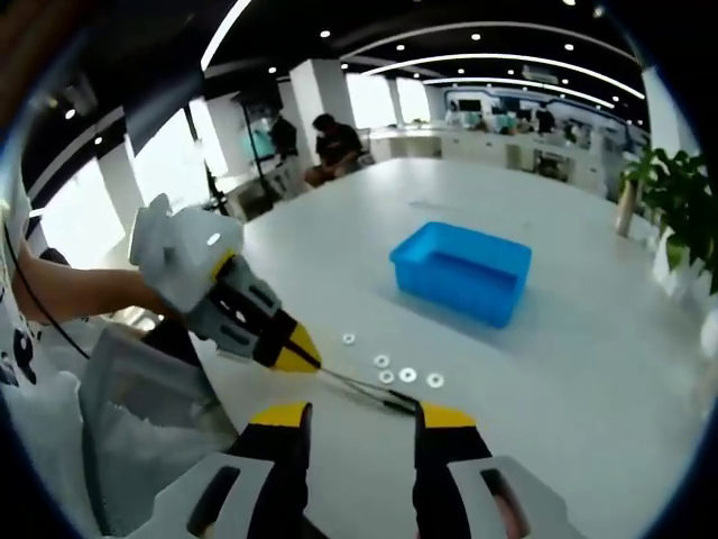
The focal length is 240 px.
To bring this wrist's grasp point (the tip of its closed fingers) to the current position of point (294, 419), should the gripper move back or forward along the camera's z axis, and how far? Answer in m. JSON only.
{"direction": "back", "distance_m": 0.040}

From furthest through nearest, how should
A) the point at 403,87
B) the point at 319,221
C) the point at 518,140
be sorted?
the point at 403,87 > the point at 518,140 > the point at 319,221

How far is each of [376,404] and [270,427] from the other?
151mm

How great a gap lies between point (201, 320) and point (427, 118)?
20.046ft

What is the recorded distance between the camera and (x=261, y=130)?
1.47 metres

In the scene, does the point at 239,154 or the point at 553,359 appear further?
the point at 239,154

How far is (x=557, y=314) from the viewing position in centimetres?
23.3

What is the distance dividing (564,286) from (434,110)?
5.91 meters

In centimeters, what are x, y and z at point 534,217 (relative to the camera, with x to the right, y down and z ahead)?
(40.6, -16.2, 43.6)

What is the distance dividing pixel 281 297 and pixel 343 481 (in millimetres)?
282

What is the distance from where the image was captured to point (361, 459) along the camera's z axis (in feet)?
0.55

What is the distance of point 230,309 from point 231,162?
4.31 m

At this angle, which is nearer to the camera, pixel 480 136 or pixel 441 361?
pixel 441 361

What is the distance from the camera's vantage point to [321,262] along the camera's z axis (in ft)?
1.38

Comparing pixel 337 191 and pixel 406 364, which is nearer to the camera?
pixel 406 364

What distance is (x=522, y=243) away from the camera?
1.199ft

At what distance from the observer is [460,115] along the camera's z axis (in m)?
3.69

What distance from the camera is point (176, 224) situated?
11.9 centimetres

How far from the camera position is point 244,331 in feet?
0.59

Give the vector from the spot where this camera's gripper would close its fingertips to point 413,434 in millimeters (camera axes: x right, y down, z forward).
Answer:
(41, 69, 52)

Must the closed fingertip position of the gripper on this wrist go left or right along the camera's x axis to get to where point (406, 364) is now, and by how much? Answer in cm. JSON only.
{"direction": "right", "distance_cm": 4.2}

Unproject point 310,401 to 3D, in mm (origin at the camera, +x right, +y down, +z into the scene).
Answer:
(-54, 119, 220)

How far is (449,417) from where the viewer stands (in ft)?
0.26

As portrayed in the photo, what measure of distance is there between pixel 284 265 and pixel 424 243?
0.26 metres

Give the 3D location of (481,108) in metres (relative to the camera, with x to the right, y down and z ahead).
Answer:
(2.422, -3.602, 3.351)

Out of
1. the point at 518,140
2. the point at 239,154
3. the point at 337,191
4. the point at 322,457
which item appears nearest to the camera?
the point at 322,457

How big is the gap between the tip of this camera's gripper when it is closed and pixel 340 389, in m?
0.11
